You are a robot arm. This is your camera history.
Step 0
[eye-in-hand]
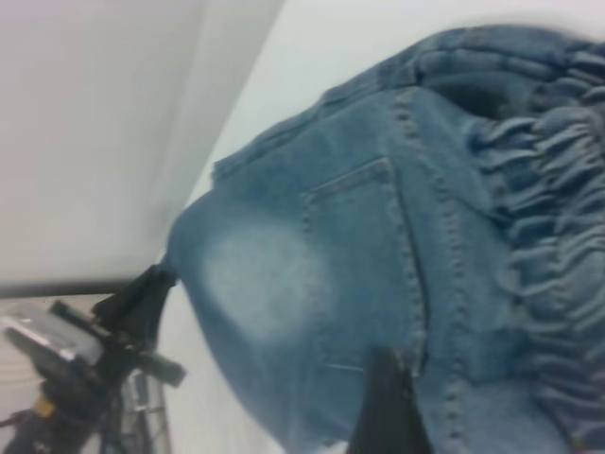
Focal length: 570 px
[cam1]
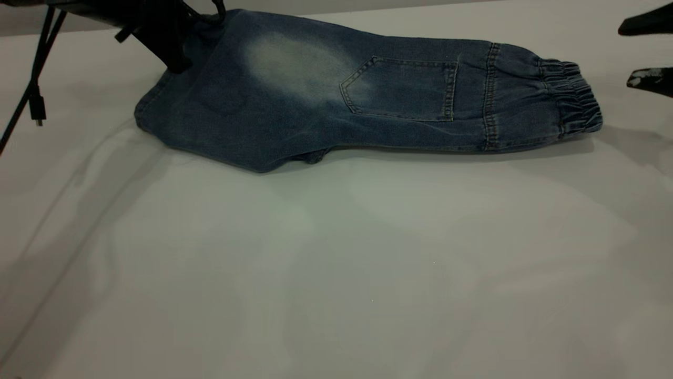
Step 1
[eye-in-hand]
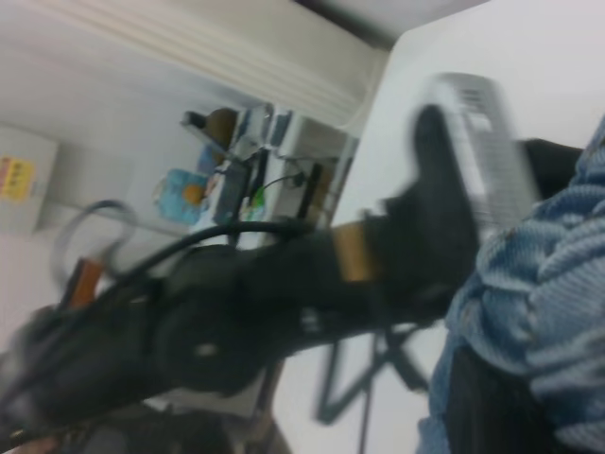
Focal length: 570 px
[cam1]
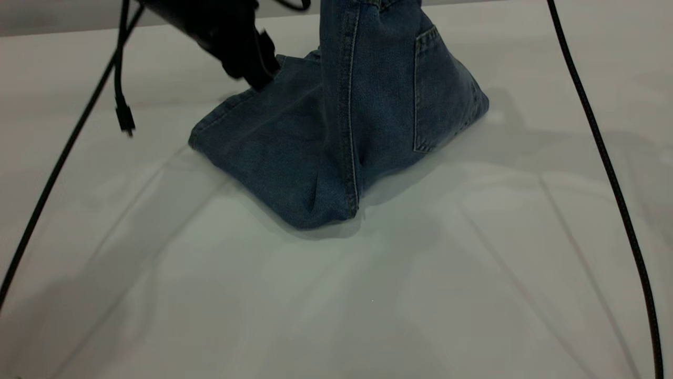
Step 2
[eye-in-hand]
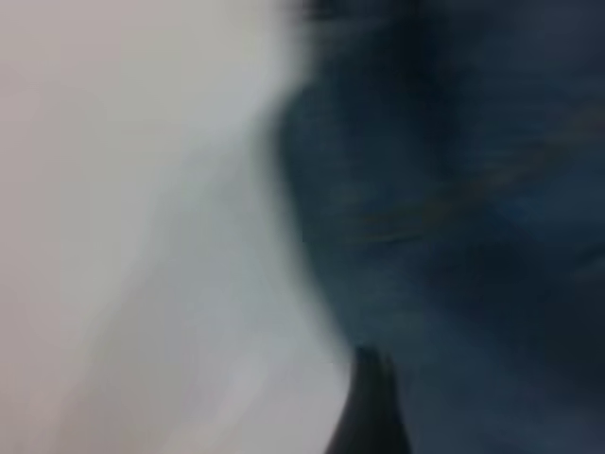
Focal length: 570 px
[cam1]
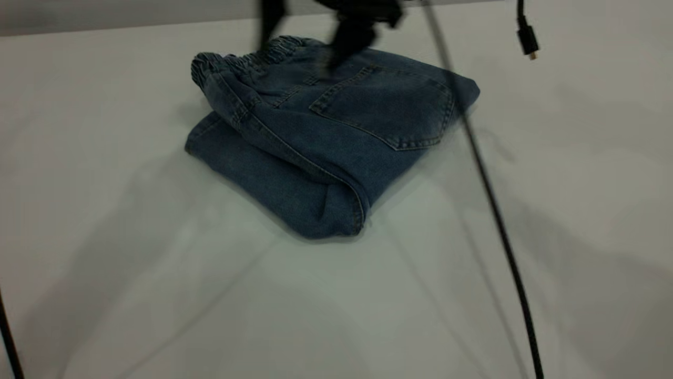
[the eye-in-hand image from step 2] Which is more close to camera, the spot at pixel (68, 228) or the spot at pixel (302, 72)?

spot at pixel (302, 72)

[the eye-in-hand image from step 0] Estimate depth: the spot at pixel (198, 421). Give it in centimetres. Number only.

75.6

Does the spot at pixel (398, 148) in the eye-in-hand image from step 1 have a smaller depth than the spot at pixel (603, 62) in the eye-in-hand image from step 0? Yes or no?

no

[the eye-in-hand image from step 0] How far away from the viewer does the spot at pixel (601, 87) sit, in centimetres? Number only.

20.2

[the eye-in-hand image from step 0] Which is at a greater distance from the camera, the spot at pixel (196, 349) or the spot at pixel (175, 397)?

spot at pixel (175, 397)

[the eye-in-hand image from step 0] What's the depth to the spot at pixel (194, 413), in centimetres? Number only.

77.5

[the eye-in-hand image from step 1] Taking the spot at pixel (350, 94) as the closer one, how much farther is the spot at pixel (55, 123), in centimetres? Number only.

112.8

